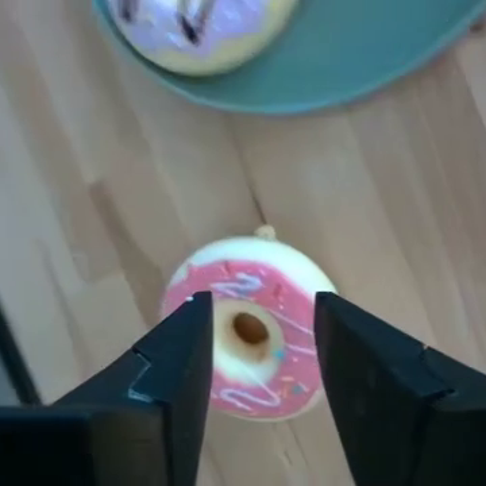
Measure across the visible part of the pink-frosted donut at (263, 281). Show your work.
True span ≈ 8.0 cm
Edges: (234, 413), (255, 237)
Apparent span = √((255 - 234)² + (413 - 237)²) = 177 px
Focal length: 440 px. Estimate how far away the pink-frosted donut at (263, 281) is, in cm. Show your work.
Distance = focal length × true span / apparent span = 440 × 8.0 / 177 = 19.9 cm
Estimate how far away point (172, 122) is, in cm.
21.1
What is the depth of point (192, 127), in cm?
20.8
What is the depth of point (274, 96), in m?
0.172
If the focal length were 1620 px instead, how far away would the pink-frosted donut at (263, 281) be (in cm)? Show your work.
Distance = focal length × true span / apparent span = 1620 × 8.0 / 177 = 73.2 cm
